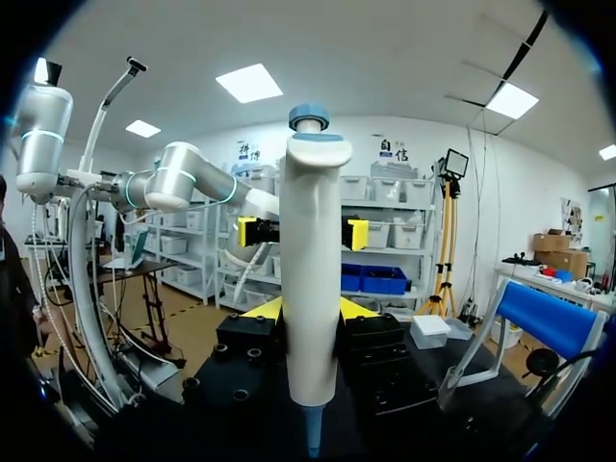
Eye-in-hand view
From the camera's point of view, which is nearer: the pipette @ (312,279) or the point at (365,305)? The pipette @ (312,279)
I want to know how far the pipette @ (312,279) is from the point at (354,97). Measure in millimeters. 2517 millimeters
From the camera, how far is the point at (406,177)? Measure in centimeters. 219.7 centimeters
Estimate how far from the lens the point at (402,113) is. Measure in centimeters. 214.1 centimeters
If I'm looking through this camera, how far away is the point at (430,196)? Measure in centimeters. 167.9 centimeters
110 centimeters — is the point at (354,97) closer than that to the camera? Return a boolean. False
